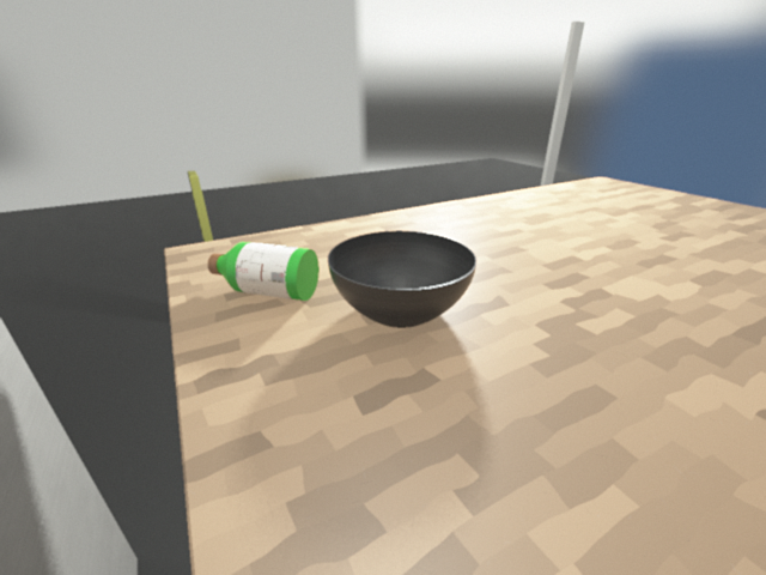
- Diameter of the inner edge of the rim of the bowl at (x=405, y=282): 17.0 cm
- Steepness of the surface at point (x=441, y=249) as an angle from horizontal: 75°
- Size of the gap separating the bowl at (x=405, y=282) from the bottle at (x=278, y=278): 3.8 cm
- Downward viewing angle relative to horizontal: 28°
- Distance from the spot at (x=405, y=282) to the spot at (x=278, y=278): 16.9 cm
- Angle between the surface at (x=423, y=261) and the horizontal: 59°
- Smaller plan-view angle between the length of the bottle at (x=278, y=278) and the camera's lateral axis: 15°
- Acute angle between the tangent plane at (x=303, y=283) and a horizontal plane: 90°
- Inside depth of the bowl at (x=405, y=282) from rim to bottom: 7.0 cm
